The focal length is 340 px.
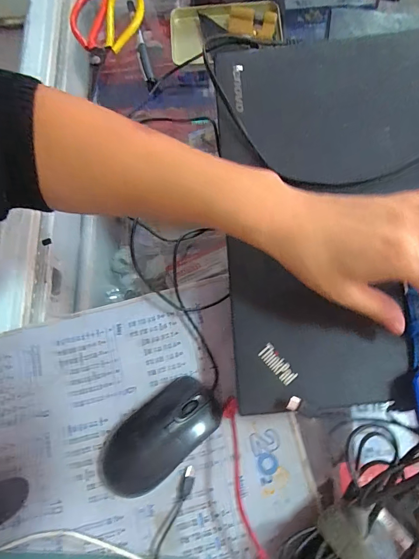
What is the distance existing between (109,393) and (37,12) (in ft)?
1.694

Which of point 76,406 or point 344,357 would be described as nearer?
point 344,357

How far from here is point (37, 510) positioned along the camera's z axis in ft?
0.983

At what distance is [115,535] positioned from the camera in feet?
0.922

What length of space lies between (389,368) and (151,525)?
0.765ft

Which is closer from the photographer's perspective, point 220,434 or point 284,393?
point 284,393

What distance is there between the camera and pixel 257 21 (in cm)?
43.6

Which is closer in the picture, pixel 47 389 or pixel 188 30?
pixel 47 389

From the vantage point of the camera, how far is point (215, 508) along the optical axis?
0.897ft

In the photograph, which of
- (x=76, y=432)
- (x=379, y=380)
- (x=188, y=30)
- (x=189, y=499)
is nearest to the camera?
(x=379, y=380)

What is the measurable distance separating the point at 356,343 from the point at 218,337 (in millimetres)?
131

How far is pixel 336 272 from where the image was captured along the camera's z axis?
195mm

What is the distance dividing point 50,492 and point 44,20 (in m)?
0.586

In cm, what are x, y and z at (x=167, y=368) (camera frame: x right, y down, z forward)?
(-3.6, 8.6, 32.3)

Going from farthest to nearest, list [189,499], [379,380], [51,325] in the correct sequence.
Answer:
[51,325] → [189,499] → [379,380]

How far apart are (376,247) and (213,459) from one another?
22.5 cm

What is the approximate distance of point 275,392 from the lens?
238mm

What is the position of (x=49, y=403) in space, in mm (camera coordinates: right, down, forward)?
(-141, 117, 330)

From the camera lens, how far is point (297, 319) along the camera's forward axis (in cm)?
25.4

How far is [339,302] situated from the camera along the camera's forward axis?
0.210 m

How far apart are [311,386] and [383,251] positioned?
0.113 m

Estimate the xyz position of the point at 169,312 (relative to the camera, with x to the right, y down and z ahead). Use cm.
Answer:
(-3.5, 3.6, 34.2)

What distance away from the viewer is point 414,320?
0.223 m
